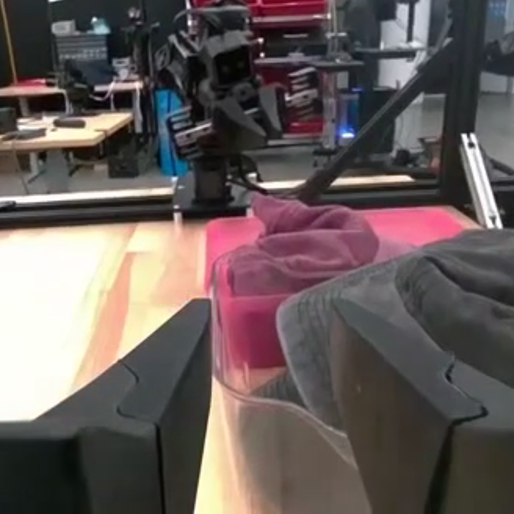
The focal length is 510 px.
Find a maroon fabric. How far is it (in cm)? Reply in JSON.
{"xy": [318, 242], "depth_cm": 41.7}
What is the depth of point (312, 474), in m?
0.239
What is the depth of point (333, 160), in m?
0.762
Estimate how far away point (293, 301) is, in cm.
31.8
